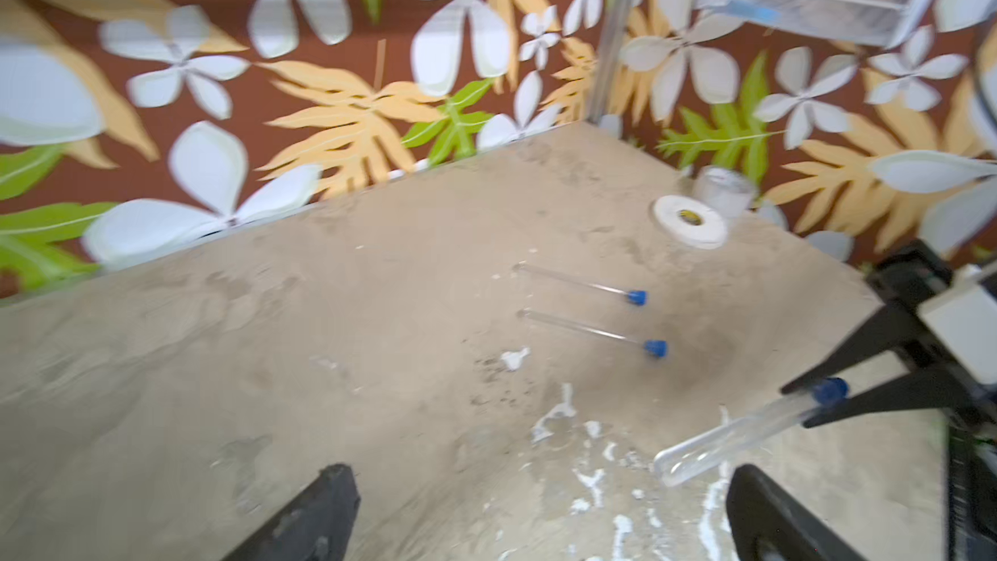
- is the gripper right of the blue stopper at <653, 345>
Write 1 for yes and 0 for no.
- 0
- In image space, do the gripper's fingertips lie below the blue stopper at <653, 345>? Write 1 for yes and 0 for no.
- 1.
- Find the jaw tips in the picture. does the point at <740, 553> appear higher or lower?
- In the picture, the point at <740, 553> appears lower than the jaw tips.
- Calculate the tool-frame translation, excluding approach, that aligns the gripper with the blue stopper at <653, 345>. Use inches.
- It's 4.7 in to the right and 6.6 in down.
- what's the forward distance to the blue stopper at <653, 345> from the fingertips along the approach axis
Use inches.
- I'd say 10.8 in.
